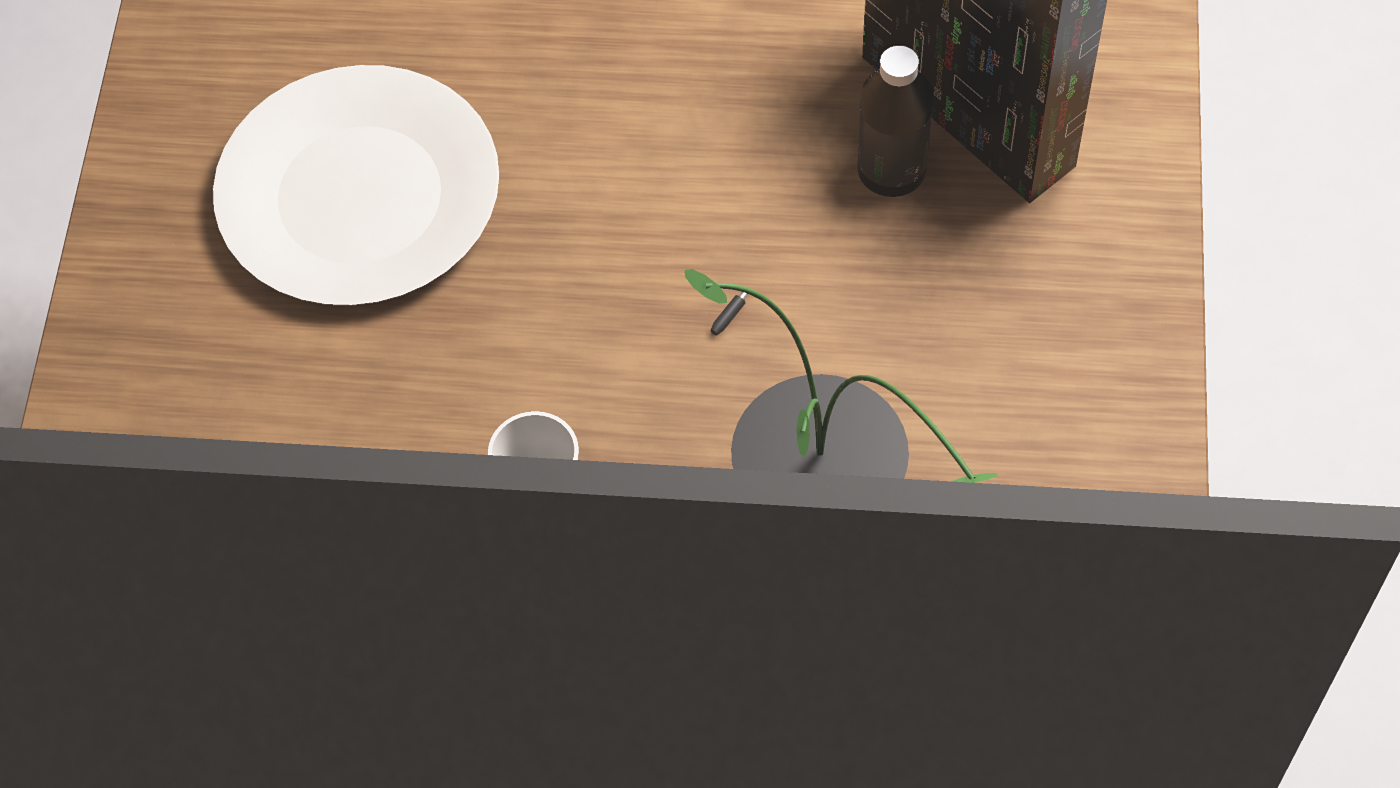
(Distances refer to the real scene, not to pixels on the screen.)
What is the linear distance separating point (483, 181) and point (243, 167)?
0.205 metres

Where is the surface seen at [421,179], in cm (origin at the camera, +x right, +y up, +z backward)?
(-23.6, 18.2, -210.4)

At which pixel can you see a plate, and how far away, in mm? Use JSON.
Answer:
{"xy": [356, 184], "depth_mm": 2103}

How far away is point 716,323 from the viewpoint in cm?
202.1

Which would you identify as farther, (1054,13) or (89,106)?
(89,106)

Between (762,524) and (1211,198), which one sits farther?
(1211,198)

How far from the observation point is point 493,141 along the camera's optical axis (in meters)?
2.125

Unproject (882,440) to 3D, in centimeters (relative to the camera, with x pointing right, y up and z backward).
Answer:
(13.5, -3.4, -184.3)

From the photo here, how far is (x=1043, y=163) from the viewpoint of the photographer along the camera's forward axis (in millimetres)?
2038

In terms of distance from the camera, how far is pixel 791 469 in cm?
183.4

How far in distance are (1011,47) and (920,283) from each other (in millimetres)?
217

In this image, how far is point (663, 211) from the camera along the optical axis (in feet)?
6.845

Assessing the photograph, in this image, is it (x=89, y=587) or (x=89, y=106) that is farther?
(x=89, y=106)

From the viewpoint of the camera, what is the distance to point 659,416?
199.3 centimetres

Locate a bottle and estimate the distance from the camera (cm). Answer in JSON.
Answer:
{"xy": [894, 125], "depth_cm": 199.6}

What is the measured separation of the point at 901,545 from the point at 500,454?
1.969 ft

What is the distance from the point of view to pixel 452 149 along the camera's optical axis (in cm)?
211.0

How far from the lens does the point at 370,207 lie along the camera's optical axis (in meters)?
2.092

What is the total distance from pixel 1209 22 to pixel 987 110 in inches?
39.50
